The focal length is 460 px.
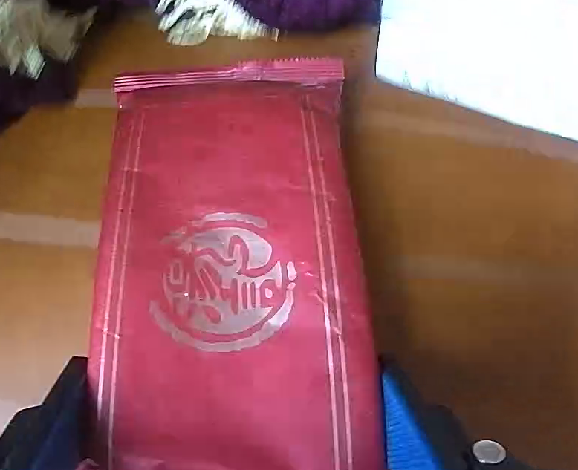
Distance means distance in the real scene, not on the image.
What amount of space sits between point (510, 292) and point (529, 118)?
9.2 centimetres

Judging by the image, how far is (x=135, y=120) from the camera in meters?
0.142

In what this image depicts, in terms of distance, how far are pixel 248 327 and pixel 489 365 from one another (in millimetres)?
78

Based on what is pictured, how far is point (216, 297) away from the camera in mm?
112

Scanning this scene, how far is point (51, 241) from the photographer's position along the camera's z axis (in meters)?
0.134

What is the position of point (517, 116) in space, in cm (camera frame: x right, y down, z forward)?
(10.5, -5.3, 18.5)

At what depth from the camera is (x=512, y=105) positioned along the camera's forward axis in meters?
0.188

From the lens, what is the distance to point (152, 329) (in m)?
0.107

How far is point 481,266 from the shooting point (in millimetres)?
146

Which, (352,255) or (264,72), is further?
(264,72)

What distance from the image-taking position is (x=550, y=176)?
17.0cm

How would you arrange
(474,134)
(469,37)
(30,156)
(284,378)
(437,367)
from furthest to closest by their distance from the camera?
(469,37) > (474,134) > (30,156) > (437,367) > (284,378)

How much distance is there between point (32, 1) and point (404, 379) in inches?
7.20

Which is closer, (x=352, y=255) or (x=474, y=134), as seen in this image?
(x=352, y=255)

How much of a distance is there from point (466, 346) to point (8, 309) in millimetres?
143

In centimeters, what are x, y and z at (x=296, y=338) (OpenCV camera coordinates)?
(0.2, 2.5, 10.8)

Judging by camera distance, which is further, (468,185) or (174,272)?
(468,185)

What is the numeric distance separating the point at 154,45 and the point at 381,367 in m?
0.161

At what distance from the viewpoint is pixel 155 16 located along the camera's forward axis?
0.637 feet

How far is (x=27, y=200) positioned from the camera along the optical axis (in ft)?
0.463

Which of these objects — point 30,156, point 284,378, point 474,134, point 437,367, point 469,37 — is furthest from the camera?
point 469,37

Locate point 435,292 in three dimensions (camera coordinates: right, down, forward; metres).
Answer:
(0.047, 0.018, 0.139)
